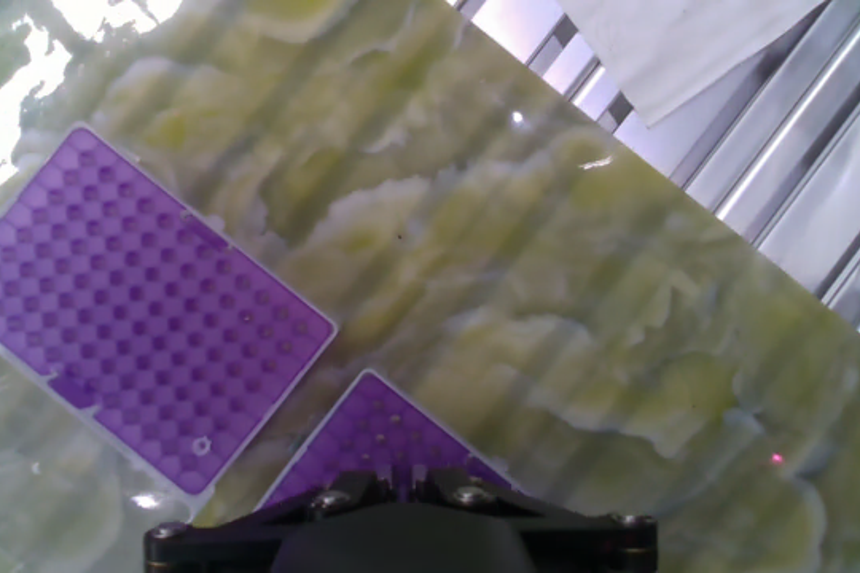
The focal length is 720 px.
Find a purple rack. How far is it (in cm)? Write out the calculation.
Location: (139, 315)
Endpoints: (7, 212), (267, 417)
Span in pixels = √((267 - 7)² + (417 - 212)²) = 331 px
True span ≈ 11.9 cm
Depth = focal length × true span / span in pixels = 720 × 11.9 / 331 = 25.9 cm
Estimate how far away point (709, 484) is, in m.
0.307
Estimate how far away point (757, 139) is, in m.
0.315
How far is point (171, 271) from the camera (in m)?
0.261
